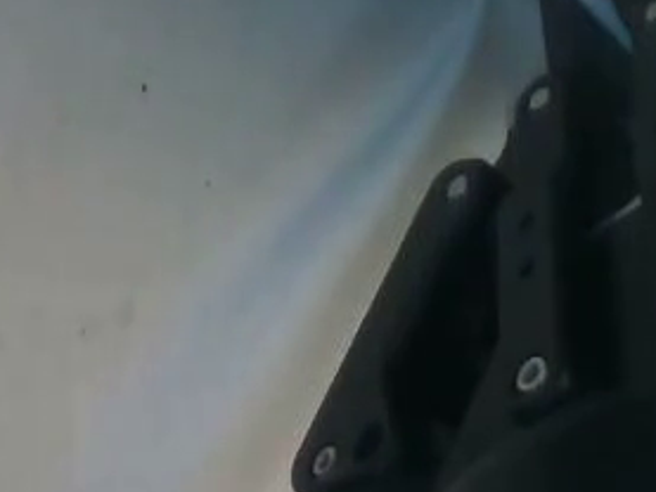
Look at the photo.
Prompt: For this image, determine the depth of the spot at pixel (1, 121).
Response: Approximately 51 cm.

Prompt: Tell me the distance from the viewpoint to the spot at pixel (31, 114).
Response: It's 51 cm away.

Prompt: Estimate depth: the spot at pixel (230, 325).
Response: Maybe 56 cm.

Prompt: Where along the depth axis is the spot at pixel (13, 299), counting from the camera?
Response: About 54 cm.

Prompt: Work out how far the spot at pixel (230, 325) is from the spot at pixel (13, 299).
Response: Around 8 cm, point to point.

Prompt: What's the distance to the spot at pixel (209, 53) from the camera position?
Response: Roughly 52 cm from the viewpoint.

